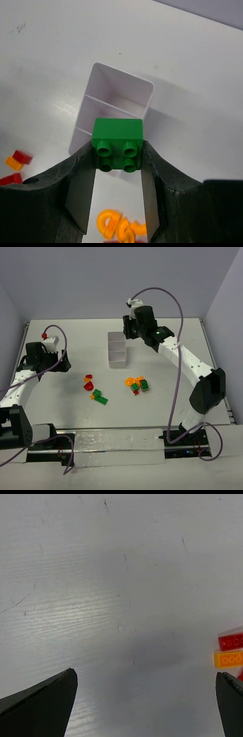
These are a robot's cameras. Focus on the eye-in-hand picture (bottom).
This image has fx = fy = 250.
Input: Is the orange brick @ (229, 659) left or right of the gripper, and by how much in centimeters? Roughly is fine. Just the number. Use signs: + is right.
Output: 8
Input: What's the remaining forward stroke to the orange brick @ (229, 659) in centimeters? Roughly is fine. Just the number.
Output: 8
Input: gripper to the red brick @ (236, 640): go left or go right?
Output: right
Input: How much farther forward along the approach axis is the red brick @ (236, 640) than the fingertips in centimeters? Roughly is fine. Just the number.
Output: 10
